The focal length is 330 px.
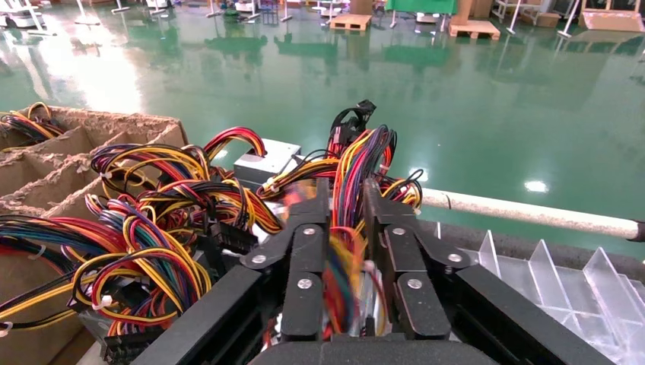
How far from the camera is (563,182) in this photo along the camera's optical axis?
7.199 ft

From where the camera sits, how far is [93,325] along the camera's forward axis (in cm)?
26.1

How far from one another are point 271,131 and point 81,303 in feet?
8.385

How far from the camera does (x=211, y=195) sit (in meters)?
0.286

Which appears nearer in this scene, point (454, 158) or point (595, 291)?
point (595, 291)

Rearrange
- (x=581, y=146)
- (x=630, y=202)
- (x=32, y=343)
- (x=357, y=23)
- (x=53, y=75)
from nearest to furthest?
(x=32, y=343) → (x=630, y=202) → (x=581, y=146) → (x=53, y=75) → (x=357, y=23)

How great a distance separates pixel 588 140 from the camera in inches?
106.14

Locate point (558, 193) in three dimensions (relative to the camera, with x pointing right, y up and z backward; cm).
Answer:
(149.0, -5.0, -209.9)

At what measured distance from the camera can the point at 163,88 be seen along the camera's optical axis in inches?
131.98

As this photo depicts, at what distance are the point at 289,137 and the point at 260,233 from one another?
2360mm

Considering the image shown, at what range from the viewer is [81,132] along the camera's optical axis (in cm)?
49.2

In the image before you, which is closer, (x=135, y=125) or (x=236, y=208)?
(x=236, y=208)

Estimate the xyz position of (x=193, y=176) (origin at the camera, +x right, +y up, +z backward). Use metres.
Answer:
(-0.137, 0.009, -0.345)

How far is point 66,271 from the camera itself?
29.6 centimetres

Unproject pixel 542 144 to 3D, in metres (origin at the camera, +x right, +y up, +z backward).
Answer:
(1.726, 0.331, -2.612)

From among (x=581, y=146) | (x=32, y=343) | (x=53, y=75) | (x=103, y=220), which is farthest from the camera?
(x=53, y=75)

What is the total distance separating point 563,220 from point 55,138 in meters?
0.741

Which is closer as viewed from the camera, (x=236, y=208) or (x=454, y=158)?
(x=236, y=208)

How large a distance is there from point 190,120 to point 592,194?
301.5cm

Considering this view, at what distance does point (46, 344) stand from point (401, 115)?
293.9 cm

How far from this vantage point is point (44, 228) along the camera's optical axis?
0.768 feet

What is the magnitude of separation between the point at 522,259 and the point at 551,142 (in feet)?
8.734

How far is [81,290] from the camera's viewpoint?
0.217 meters
